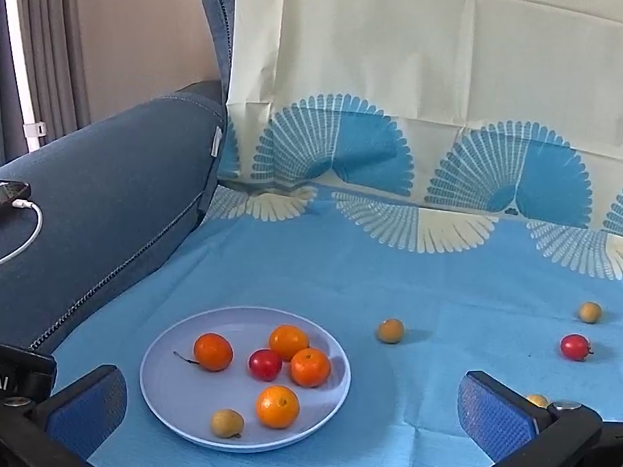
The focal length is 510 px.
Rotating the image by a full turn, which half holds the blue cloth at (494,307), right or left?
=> Right
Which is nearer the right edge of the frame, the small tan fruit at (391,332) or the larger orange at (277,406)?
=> The small tan fruit
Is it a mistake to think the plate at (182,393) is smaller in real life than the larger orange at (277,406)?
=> Yes
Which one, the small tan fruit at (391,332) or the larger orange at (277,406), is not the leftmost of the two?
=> The small tan fruit
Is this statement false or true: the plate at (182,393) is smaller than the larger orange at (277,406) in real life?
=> False
